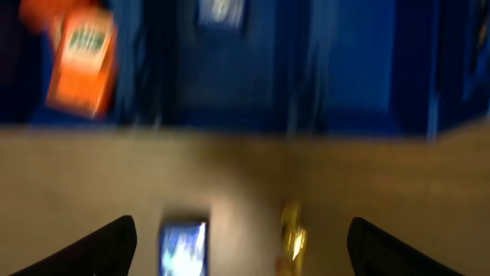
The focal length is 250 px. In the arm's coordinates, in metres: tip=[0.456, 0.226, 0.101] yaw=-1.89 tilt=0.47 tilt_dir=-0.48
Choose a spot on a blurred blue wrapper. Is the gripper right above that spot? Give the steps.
Blurred blue wrapper: at (222, 11)
Spot straight below the gripper: (234, 171)
Gap right in the picture ≈ -0.012 m
Gap up in the picture ≈ 0.128 m
Picture right, in the arm's axes = (cos(yaw), sin(yaw)) = (cos(-1.89), sin(-1.89)) = (-0.314, -0.949)
Picture up, in the arm's axes = (-sin(yaw), cos(yaw)) = (0.949, -0.314)
Move = gap right × picture right + gap up × picture up = -0.012 × (-0.314, -0.949) + 0.128 × (0.949, -0.314) = (0.125, -0.029) m
Target = tip + move = (0.456, 0.226) + (0.125, -0.029) = (0.581, 0.197) m
Length of the move = √(0.125² + (-0.029)²) = 0.128 m
Lined up (within 0.02 m)? 0.128 ≥ 0.02, so no
